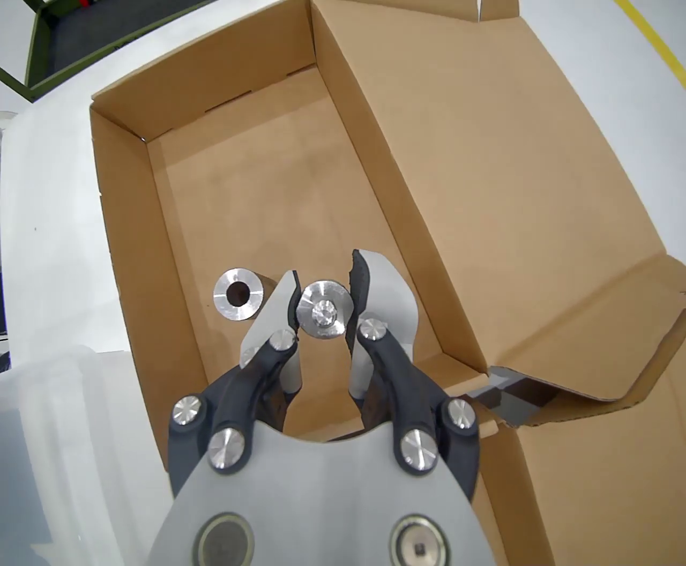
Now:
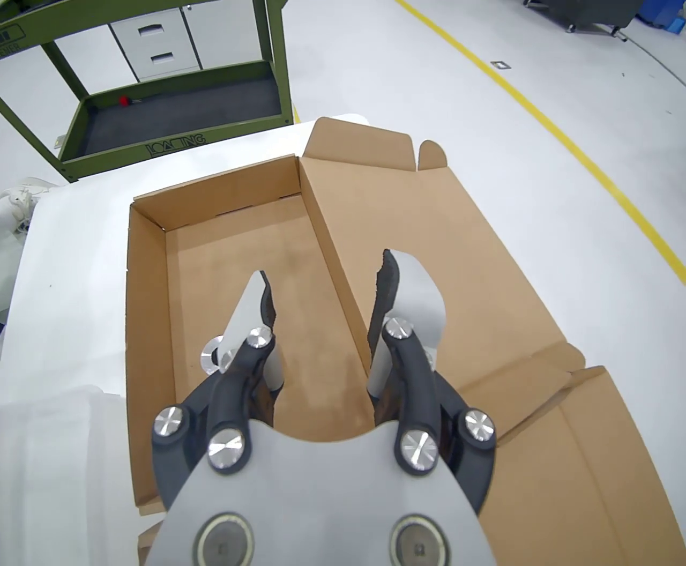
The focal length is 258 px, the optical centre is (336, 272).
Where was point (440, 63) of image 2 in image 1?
out of view
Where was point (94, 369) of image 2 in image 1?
[102, 316]
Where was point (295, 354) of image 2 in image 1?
hidden
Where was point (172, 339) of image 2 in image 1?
[180, 275]
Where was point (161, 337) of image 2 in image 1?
[165, 275]
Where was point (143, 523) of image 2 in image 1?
hidden
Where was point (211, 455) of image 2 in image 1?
on the gripper
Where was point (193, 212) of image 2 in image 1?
[174, 109]
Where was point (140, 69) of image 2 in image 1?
out of view
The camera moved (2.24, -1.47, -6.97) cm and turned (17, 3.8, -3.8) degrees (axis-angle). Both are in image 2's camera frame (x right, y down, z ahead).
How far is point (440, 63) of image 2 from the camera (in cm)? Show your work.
Same point in image 1: out of view, so can't triangulate
Estimated depth ≈ 167.9 cm
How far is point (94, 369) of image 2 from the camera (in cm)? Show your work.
Same point in image 1: (102, 316)
Lens distortion: too large to triangulate
Estimated depth ≈ 28.5 cm
